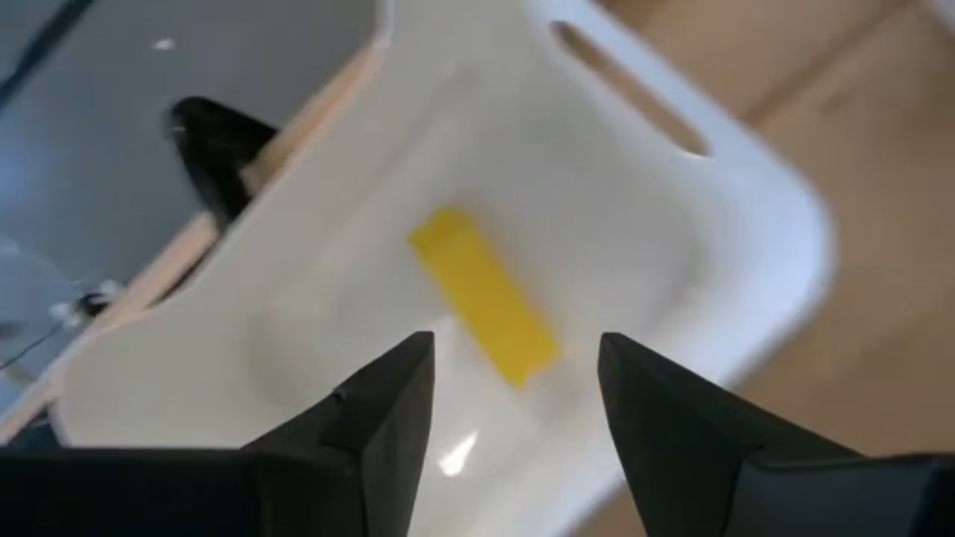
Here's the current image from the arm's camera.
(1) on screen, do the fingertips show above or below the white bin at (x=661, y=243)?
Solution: Below.
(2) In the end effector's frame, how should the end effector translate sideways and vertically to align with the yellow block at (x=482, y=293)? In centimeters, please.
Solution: Left 1.0 centimeters, down 2.2 centimeters.
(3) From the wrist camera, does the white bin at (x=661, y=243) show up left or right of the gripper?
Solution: Right.
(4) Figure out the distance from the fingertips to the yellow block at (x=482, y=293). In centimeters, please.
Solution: Roughly 9.4 centimeters.
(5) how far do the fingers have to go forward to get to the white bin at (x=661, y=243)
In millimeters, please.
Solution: Roughly 88 millimeters.
